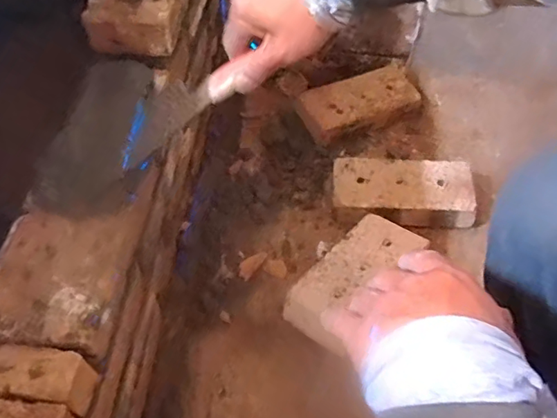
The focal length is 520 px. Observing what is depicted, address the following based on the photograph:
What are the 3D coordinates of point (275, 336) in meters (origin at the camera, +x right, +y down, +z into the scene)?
(-0.003, 0.179, 0.757)

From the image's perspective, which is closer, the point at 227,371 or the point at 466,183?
the point at 227,371

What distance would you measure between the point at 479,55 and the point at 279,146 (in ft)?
1.57

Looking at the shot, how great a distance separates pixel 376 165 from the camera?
90.3 cm

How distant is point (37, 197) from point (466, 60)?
2.944 ft

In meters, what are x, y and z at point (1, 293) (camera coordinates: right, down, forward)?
(-0.241, 0.072, 0.472)

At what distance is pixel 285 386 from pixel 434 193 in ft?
1.27

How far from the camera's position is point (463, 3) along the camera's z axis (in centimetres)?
36.8

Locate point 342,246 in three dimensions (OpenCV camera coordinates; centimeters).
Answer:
(9.6, 5.5, 77.6)

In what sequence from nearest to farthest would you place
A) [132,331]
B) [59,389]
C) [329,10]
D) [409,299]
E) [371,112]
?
[409,299] → [329,10] → [59,389] → [132,331] → [371,112]

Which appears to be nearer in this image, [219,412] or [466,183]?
[219,412]

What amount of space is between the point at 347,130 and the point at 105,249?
60.8cm

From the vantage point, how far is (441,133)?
40.59 inches

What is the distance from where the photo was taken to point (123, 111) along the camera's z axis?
625 millimetres

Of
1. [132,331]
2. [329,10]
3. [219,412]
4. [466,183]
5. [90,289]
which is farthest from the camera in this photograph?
[466,183]

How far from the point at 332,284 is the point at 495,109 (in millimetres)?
616

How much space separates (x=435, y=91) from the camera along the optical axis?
43.05 inches

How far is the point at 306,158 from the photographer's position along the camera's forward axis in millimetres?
976

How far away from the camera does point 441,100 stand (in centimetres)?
108.5

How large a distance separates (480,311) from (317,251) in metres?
0.57

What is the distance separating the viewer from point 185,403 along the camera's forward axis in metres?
0.69

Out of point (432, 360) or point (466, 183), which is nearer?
point (432, 360)

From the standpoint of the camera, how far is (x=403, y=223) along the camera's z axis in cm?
85.9
